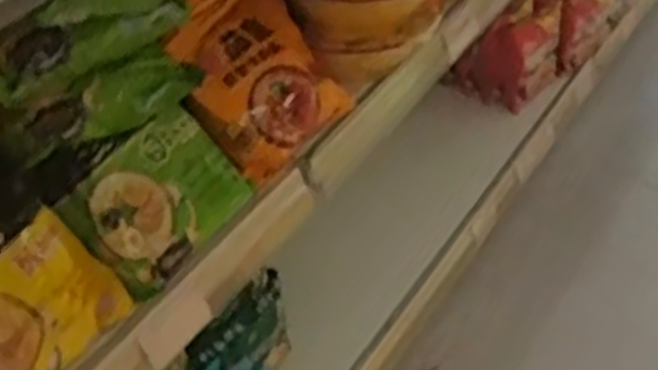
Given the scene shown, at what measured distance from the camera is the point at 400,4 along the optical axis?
897mm

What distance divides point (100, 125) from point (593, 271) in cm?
106.1

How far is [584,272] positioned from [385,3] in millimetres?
813

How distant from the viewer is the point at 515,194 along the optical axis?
156.0 cm

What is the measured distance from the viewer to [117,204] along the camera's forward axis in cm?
70.6

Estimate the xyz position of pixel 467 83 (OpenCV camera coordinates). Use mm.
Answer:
(243, -178, 1684)

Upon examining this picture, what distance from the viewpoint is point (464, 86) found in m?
1.691

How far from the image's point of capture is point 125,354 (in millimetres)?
703

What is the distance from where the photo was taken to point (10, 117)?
2.210 feet

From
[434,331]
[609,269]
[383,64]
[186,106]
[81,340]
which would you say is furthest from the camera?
[609,269]

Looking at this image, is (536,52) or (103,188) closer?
(103,188)

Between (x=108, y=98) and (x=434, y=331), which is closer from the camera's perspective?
(x=108, y=98)

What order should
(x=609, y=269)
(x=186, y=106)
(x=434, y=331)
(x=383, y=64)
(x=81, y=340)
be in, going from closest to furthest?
(x=81, y=340), (x=186, y=106), (x=383, y=64), (x=434, y=331), (x=609, y=269)

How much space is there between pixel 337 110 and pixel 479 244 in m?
0.627

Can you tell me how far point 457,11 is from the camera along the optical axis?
1.073m

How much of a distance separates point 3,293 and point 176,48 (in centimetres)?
26.4

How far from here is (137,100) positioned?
0.712 meters

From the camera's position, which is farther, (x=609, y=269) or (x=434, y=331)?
(x=609, y=269)

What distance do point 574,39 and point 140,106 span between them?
1185mm

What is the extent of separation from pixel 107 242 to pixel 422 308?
2.513ft

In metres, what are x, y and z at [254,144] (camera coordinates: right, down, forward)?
(-0.064, -0.035, 0.824)

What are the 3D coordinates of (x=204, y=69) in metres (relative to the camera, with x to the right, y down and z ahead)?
(-0.105, -0.097, 0.799)

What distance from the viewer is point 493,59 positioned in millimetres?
1613
